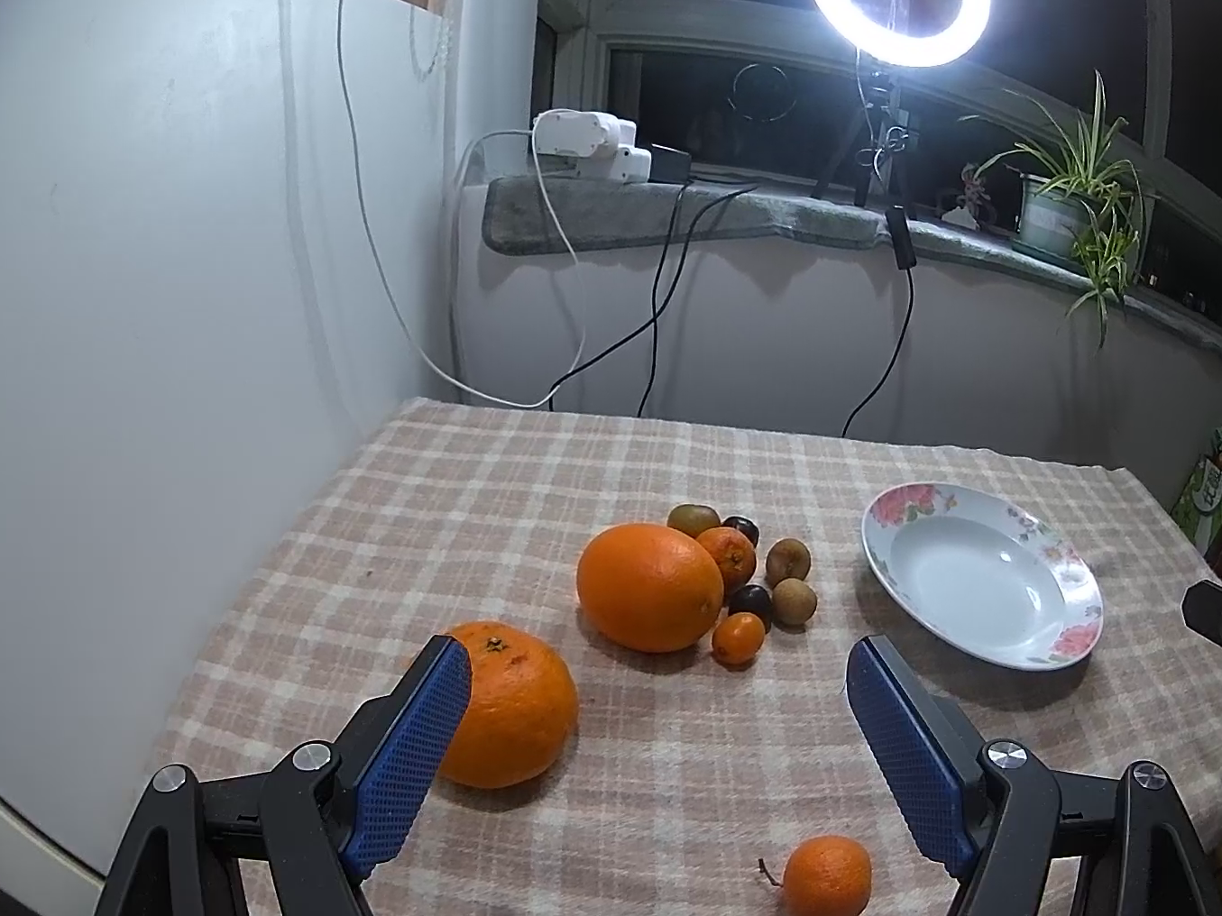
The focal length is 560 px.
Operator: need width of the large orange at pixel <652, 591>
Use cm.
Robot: 7 cm.
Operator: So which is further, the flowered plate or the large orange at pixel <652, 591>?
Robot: The flowered plate.
